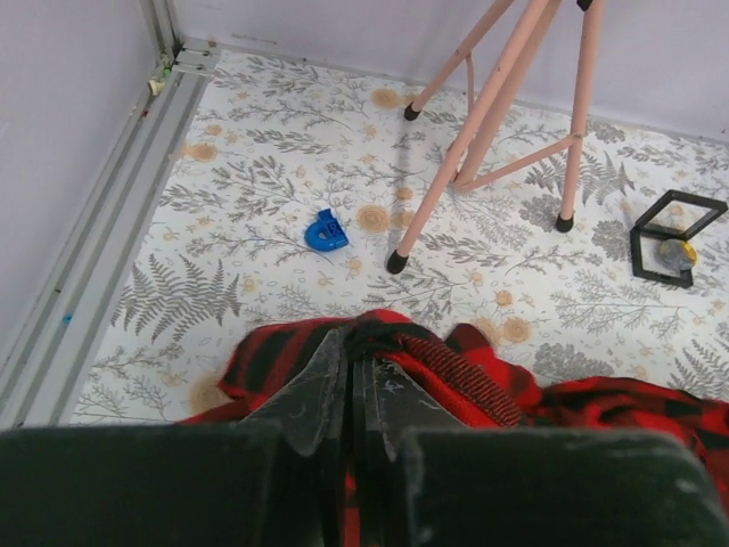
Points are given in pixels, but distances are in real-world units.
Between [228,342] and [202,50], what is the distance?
17.66 inches

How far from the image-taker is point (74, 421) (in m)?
0.437

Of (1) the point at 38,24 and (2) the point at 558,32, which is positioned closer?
(1) the point at 38,24

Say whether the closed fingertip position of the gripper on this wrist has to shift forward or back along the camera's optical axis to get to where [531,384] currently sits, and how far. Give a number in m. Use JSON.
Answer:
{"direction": "forward", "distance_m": 0.317}

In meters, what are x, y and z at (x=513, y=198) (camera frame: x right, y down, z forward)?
(0.187, -0.094, 0.617)

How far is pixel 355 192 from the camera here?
0.594 meters

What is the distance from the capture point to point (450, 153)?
0.446 m

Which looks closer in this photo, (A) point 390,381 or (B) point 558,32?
(A) point 390,381

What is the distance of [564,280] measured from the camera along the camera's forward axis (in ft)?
1.861

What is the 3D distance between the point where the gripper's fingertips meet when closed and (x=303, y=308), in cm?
37.1

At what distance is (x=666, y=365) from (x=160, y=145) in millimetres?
642

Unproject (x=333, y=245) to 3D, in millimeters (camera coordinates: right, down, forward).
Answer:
(-34, -31, 541)

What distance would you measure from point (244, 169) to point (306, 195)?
0.274ft

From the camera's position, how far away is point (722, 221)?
0.642m

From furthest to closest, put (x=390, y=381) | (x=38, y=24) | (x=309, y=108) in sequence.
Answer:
(x=309, y=108) → (x=38, y=24) → (x=390, y=381)

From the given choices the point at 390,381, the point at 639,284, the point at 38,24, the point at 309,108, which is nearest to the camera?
the point at 390,381

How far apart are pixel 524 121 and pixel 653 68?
17.5 centimetres

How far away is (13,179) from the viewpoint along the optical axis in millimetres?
461

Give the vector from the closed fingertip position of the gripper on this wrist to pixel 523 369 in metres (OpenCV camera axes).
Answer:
(0.158, 0.075, 0.331)

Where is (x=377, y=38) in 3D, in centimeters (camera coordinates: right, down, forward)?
(1.8, -31.9, 66.5)

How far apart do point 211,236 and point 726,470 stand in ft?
1.792

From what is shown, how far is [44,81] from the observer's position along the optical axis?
18.86 inches

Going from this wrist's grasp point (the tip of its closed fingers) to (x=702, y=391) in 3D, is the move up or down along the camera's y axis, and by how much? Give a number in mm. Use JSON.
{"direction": "down", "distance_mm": 107}

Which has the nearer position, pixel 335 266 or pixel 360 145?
pixel 335 266

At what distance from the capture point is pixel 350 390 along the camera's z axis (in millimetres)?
94

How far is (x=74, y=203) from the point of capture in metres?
0.566

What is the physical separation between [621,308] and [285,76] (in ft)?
1.715
